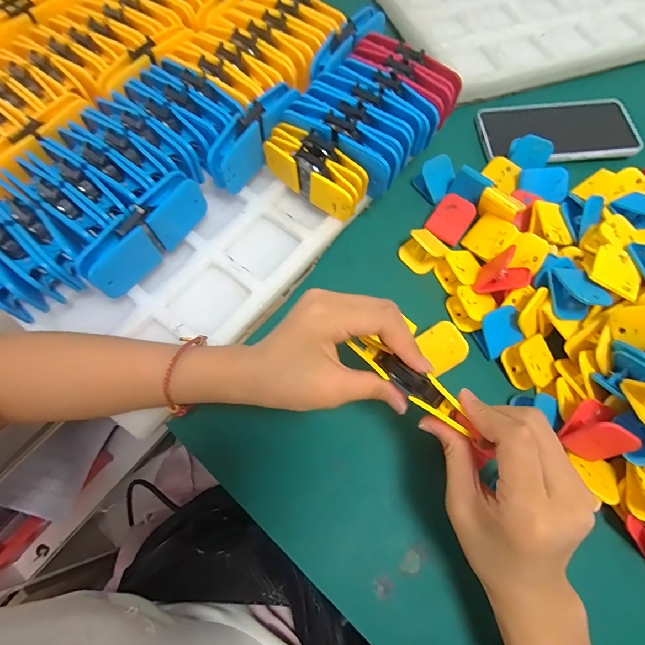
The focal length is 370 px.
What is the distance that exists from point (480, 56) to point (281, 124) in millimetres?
281

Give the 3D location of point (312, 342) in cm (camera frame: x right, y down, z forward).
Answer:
(-0.6, 1.2, 21.4)

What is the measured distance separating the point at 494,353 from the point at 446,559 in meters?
0.164

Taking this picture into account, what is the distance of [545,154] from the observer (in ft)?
1.236

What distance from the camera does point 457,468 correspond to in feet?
0.705

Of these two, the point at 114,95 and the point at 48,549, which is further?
the point at 48,549

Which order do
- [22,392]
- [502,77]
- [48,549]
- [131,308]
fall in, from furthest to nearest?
[48,549], [502,77], [131,308], [22,392]

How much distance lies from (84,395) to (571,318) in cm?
37.1

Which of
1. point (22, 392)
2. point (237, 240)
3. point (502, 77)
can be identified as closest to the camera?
point (22, 392)

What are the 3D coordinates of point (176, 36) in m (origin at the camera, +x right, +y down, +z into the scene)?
(-0.146, -0.287, 0.367)

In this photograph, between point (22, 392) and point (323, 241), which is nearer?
point (22, 392)

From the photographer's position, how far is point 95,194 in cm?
30.2

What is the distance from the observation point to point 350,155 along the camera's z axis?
0.324 metres

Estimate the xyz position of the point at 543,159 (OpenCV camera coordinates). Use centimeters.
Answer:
(22.9, -16.8, 37.9)

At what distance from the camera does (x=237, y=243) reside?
0.348 meters

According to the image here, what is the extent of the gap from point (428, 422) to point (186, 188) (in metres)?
0.260

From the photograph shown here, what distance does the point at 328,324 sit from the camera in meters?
0.212

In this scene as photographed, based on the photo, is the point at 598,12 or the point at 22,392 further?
the point at 598,12

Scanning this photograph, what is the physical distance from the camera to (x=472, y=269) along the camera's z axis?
0.340 m

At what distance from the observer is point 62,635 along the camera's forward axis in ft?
0.638

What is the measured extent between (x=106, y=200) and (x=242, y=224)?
11.2 cm

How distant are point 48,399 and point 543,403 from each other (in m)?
0.356

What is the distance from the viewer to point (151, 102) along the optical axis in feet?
1.074
